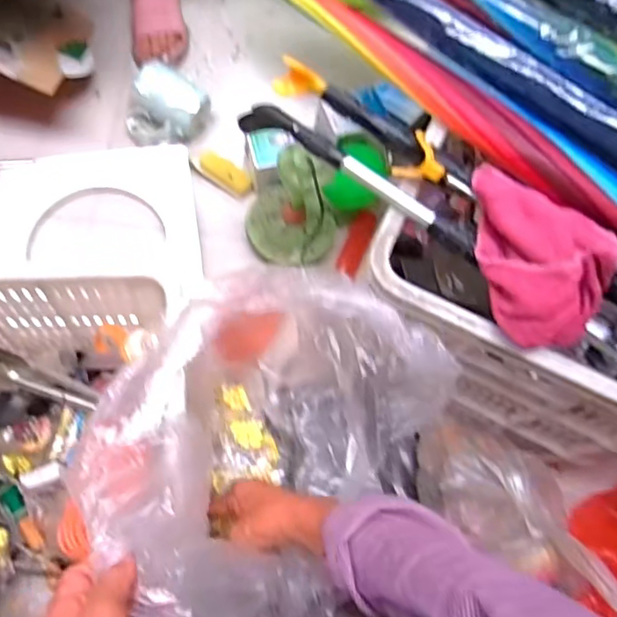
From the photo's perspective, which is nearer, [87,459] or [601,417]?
[87,459]

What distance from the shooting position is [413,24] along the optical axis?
66.9 cm

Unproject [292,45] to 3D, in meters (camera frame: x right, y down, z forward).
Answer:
(-0.041, -0.480, 1.030)

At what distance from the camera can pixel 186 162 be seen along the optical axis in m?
0.844

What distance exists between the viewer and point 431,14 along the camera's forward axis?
65.6cm

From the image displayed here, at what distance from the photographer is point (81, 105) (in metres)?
0.912

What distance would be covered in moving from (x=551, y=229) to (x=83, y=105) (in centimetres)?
75.2

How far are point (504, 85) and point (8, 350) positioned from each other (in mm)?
643

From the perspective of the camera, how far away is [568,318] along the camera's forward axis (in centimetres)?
53.7

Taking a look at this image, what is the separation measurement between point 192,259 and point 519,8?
0.481 m

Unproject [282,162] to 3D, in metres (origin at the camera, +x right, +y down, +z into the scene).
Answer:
(-0.040, -0.181, 0.697)

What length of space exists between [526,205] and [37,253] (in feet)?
2.054

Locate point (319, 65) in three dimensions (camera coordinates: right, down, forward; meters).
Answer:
(0.008, -0.445, 1.043)

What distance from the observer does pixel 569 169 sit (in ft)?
1.995

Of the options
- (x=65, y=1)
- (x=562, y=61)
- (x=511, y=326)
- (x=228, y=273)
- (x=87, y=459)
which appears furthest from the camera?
(x=65, y=1)

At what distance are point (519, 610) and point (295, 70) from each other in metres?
0.509

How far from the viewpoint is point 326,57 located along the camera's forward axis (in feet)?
3.391

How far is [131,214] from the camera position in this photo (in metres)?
0.825

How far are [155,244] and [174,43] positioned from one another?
1.267 feet

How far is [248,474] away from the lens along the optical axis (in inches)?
26.56

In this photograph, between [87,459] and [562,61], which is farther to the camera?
[562,61]

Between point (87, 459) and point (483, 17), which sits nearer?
point (87, 459)

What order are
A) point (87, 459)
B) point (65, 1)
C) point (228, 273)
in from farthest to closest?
point (65, 1), point (228, 273), point (87, 459)
